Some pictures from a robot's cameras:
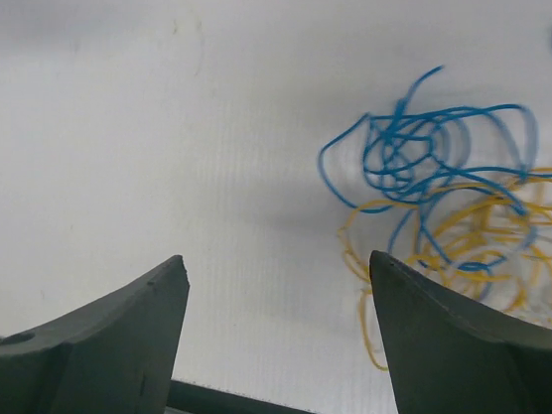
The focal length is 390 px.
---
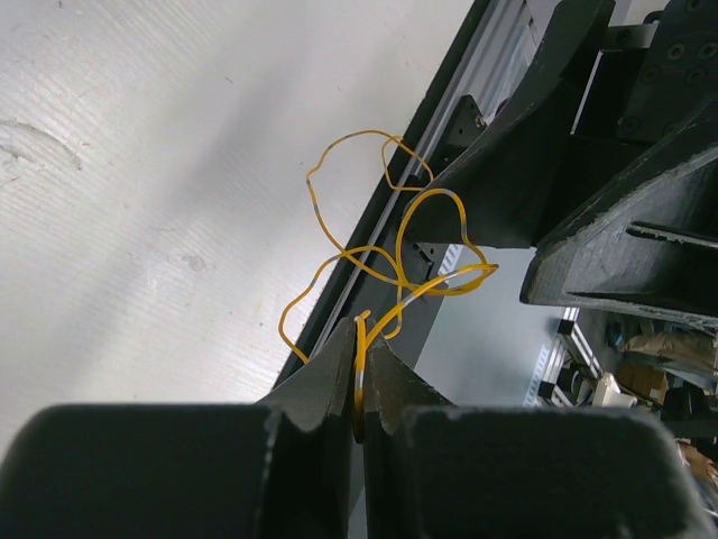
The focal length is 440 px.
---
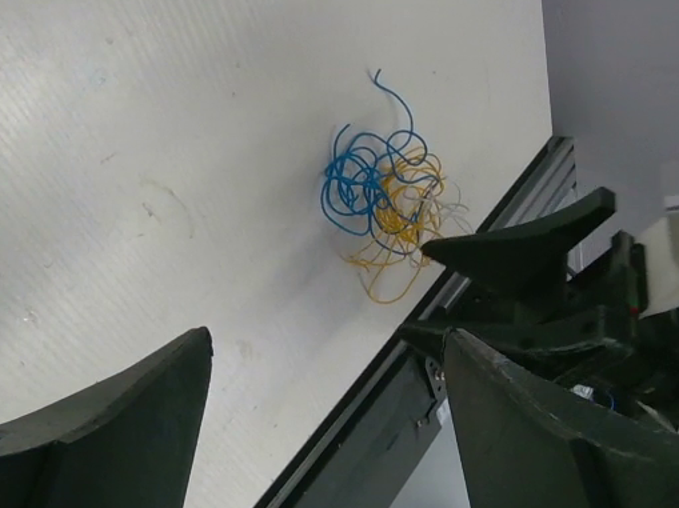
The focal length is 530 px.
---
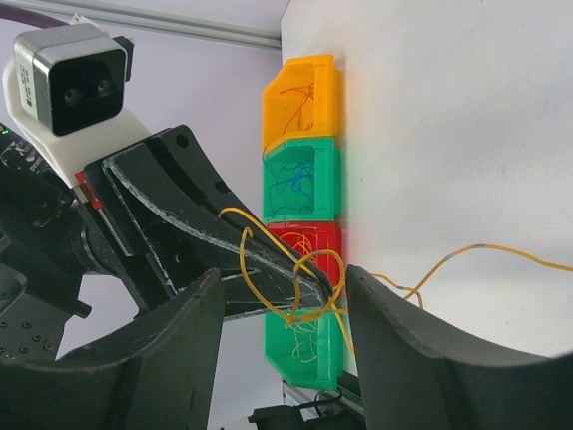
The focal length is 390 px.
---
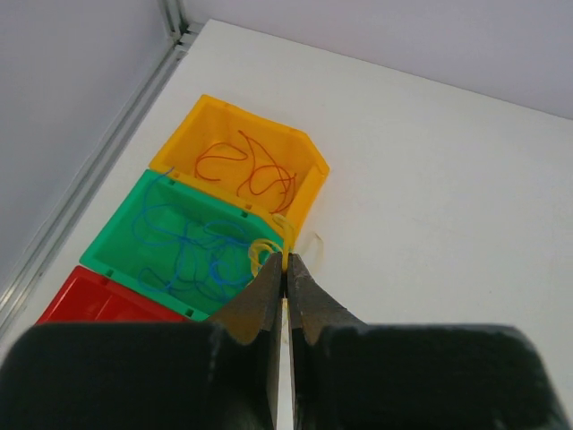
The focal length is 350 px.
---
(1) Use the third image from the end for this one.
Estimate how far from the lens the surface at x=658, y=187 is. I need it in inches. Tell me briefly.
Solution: 27.2 inches from the camera.
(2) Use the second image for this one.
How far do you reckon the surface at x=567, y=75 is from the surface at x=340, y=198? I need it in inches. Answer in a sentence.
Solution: The distance is about 9.8 inches.
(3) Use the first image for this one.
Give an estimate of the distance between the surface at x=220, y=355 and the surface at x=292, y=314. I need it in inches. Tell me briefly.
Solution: About 2.4 inches, straight-line.
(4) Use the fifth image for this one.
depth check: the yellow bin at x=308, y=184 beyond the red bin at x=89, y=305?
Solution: Yes.
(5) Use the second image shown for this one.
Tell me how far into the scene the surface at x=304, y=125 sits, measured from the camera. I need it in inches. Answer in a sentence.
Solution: I'd estimate 14.4 inches.
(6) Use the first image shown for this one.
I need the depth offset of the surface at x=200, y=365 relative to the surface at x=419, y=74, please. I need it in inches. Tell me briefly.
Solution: Something like 2.1 inches.
